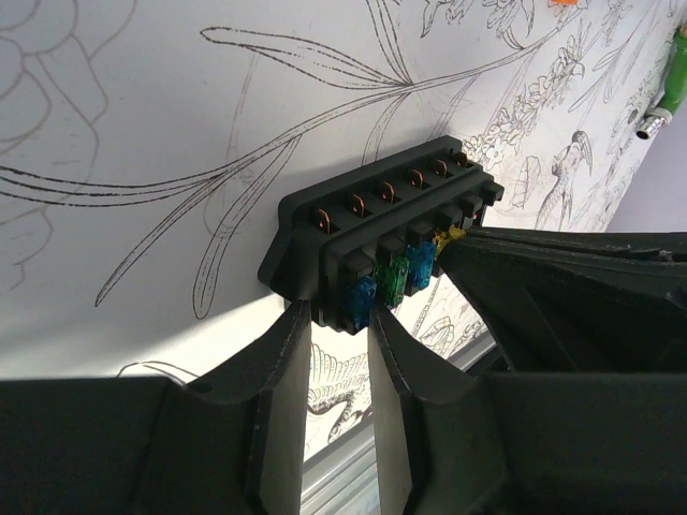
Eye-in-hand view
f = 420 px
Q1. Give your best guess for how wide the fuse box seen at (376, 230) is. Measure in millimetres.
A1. Probably around 51 millimetres.

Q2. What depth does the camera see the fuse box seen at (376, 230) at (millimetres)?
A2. Roughly 138 millimetres from the viewpoint.

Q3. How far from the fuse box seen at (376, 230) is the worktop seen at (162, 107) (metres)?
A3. That's roughly 0.072 metres.

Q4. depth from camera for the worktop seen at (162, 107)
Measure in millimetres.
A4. Roughly 97 millimetres from the viewpoint.

